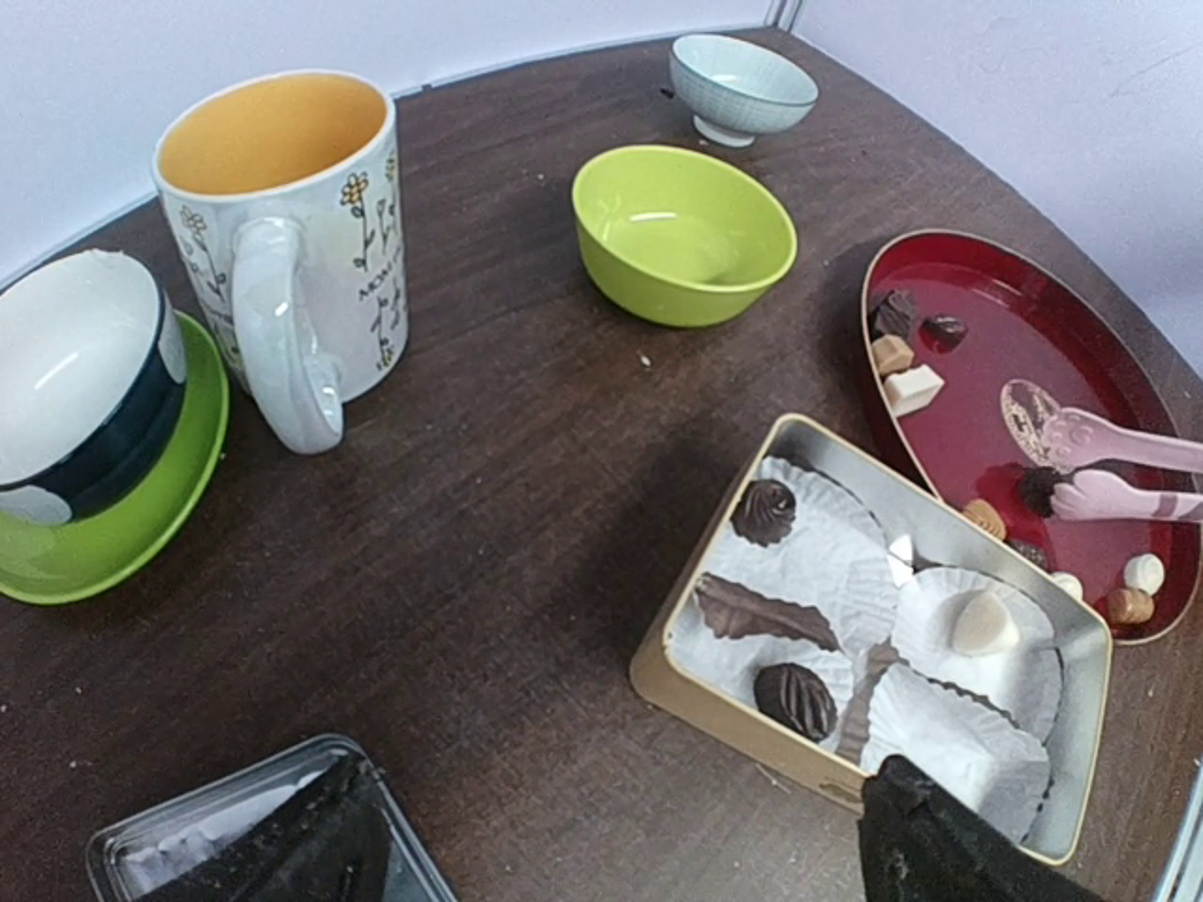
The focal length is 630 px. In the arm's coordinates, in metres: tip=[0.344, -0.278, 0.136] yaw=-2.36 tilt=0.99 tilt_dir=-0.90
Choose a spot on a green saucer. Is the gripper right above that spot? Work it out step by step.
Green saucer: at (132, 527)
Going straight down, the gripper lands at: (558, 810)
Offset right in the picture ~ -0.184 m
Offset up in the picture ~ 0.083 m
Picture right, in the arm's axes = (cos(yaw), sin(yaw)) = (cos(-2.36), sin(-2.36)) = (-0.710, -0.704)
Picture up, in the arm's axes = (-sin(yaw), cos(yaw)) = (0.704, -0.710)
Move = offset right * picture right + offset up * picture up = -0.184 * (-0.710, -0.704) + 0.083 * (0.704, -0.710) = (0.189, 0.071) m
New position = tip + move = (0.344, -0.278) + (0.189, 0.071) = (0.533, -0.207) m
Distance to move = sqrt(0.189**2 + 0.071**2) = 0.202 m
Lined up (within 0.02 m)? 0.202 >= 0.02, so no
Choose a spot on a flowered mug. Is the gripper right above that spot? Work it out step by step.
Flowered mug: at (282, 226)
Going straight down, the gripper lands at: (558, 810)
Offset right in the picture ~ -0.101 m
Offset up in the picture ~ 0.138 m
Picture right, in the arm's axes = (cos(yaw), sin(yaw)) = (cos(-2.36), sin(-2.36)) = (-0.710, -0.704)
Picture up, in the arm's axes = (-sin(yaw), cos(yaw)) = (0.704, -0.710)
Move = offset right * picture right + offset up * picture up = -0.101 * (-0.710, -0.704) + 0.138 * (0.704, -0.710) = (0.169, -0.027) m
New position = tip + move = (0.344, -0.278) + (0.169, -0.027) = (0.513, -0.305) m
Distance to move = sqrt(0.169**2 + (-0.027)**2) = 0.171 m
Lined up (within 0.02 m)? 0.171 >= 0.02, so no
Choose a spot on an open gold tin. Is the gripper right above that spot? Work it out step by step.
Open gold tin: at (737, 709)
Going straight down, the gripper lands at: (558, 810)
Offset right in the picture ~ 0.048 m
Offset up in the picture ~ 0.030 m
Picture right, in the arm's axes = (cos(yaw), sin(yaw)) = (cos(-2.36), sin(-2.36)) = (-0.710, -0.704)
Picture up, in the arm's axes = (-sin(yaw), cos(yaw)) = (0.704, -0.710)
Move = offset right * picture right + offset up * picture up = 0.048 * (-0.710, -0.704) + 0.030 * (0.704, -0.710) = (-0.013, -0.055) m
New position = tip + move = (0.344, -0.278) + (-0.013, -0.055) = (0.331, -0.333) m
Distance to move = sqrt((-0.013)**2 + (-0.055)**2) = 0.057 m
Lined up (within 0.02 m)? 0.057 >= 0.02, so no
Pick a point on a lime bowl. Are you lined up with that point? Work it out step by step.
Lime bowl: at (683, 235)
Going straight down, the gripper lands at: (558, 810)
Offset right in the picture ~ 0.050 m
Offset up in the picture ~ 0.284 m
Picture right, in the arm's axes = (cos(yaw), sin(yaw)) = (cos(-2.36), sin(-2.36)) = (-0.710, -0.704)
Picture up, in the arm's axes = (-sin(yaw), cos(yaw)) = (0.704, -0.710)
Move = offset right * picture right + offset up * picture up = 0.050 * (-0.710, -0.704) + 0.284 * (0.704, -0.710) = (0.164, -0.237) m
New position = tip + move = (0.344, -0.278) + (0.164, -0.237) = (0.508, -0.515) m
Distance to move = sqrt(0.164**2 + (-0.237)**2) = 0.288 m
Lined up (within 0.02 m)? 0.288 >= 0.02, so no
